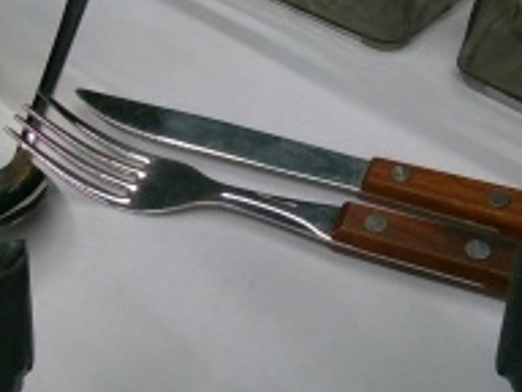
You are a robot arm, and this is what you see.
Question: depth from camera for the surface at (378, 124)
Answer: 204 mm

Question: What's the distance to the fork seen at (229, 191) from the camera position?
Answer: 179 mm

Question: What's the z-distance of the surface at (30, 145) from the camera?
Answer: 197 mm

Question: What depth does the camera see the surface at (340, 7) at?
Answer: 231 mm

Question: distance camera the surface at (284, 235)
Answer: 173 mm

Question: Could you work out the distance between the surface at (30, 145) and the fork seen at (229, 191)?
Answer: 73 mm

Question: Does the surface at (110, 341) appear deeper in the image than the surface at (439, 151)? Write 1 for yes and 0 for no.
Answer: 0

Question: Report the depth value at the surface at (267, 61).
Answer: 228 mm

